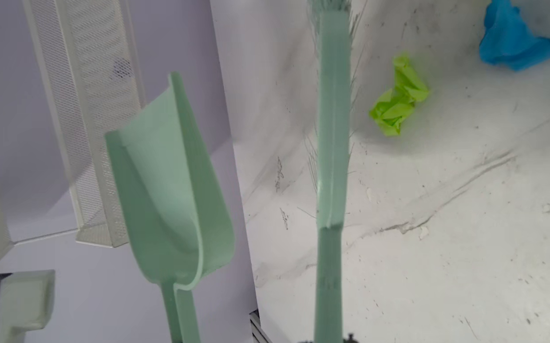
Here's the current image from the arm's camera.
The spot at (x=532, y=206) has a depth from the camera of 5.0 in.
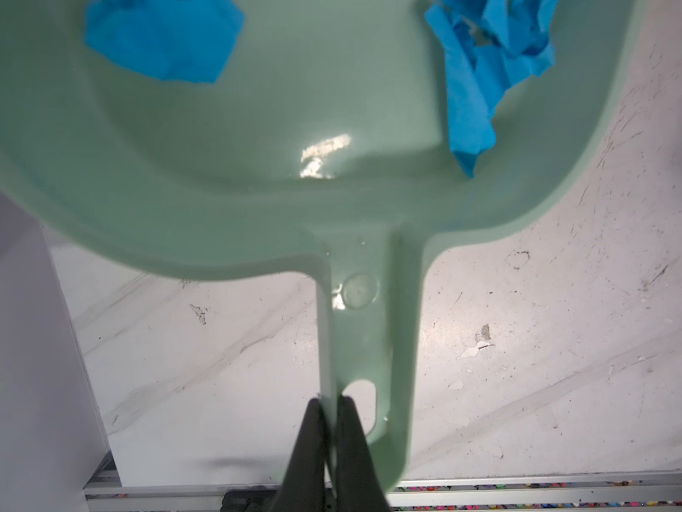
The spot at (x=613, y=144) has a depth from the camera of 11.5 in.
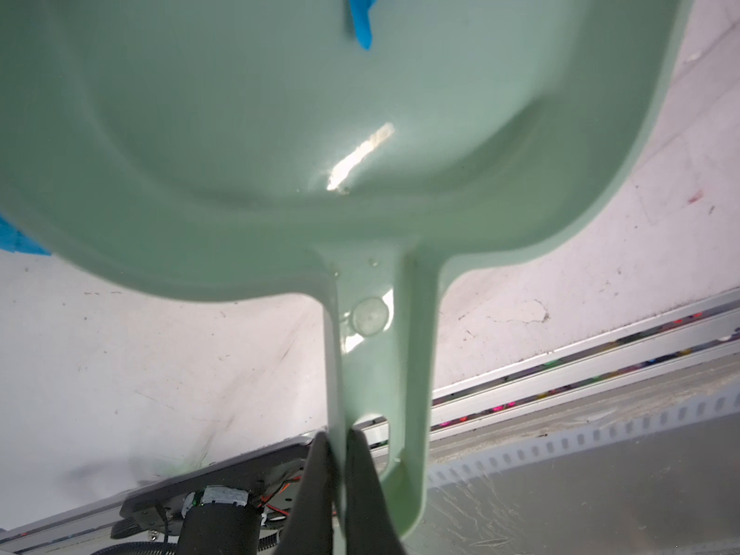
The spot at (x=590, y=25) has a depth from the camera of 3.5 in.
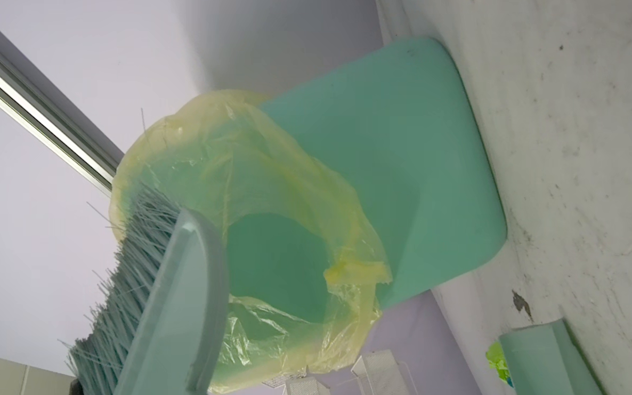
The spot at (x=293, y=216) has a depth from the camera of 9.2 in.
